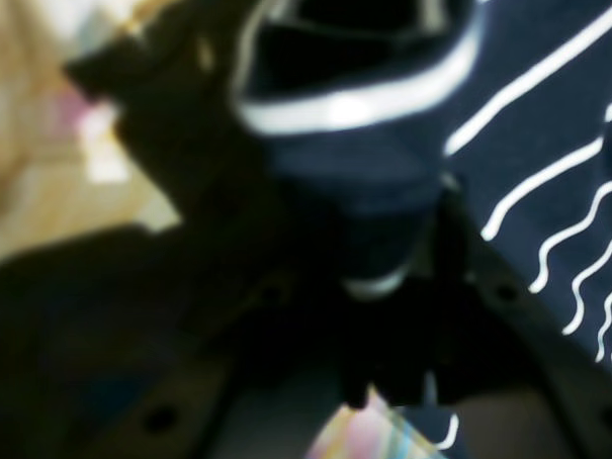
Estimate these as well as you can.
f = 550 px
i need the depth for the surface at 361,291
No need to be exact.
It's 0.10 meters away.
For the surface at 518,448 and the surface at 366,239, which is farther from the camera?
The surface at 366,239 is the more distant one.
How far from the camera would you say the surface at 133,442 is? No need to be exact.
It's roughly 0.06 meters from the lens.
